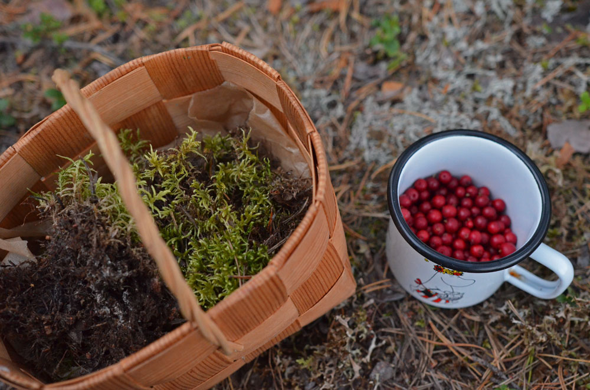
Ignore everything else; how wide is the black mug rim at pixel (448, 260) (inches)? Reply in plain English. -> The black mug rim at pixel (448, 260): about 3.3 inches.
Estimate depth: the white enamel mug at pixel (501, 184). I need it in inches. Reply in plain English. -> Its depth is about 14.1 inches.
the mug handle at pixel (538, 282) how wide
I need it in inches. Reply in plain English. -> That'd be about 1.5 inches.
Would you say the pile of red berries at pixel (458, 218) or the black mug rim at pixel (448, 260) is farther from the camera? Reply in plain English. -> The more distant is the pile of red berries.
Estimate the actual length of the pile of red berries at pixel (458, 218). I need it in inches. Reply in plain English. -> Roughly 2.8 inches at its longest.
